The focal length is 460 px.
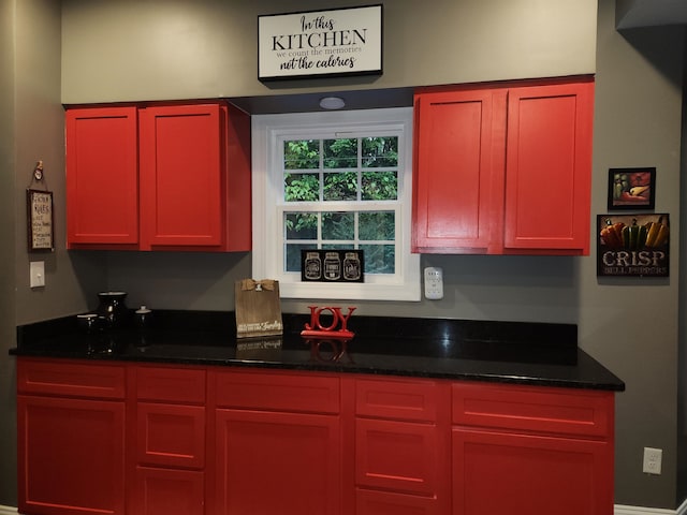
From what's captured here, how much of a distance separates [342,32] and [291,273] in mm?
1293

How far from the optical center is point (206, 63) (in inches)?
88.0

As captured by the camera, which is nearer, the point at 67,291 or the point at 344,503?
the point at 344,503

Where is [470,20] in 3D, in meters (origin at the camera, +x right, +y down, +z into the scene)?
(0.57, -1.06, 2.03)

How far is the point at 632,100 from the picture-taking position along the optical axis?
215cm

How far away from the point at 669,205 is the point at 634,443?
3.78 feet

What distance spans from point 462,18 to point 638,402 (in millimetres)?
1989

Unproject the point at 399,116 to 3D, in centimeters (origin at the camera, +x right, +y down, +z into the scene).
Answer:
(31, -77, 247)

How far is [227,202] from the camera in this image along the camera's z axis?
2.32m

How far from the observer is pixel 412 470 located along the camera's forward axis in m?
1.86

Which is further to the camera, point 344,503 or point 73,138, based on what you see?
point 73,138

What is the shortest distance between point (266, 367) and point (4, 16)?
2.06 metres

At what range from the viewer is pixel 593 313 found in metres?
2.25

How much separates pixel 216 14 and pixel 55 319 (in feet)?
5.75

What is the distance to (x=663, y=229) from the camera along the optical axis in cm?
213

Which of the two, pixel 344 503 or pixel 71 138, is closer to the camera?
pixel 344 503

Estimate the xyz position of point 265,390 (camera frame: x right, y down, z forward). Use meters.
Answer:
(-0.33, 0.57, 1.96)

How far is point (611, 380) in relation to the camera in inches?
67.1

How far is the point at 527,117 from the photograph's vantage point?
6.57 feet

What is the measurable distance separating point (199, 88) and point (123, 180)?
0.61m

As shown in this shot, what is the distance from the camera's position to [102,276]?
8.96 ft
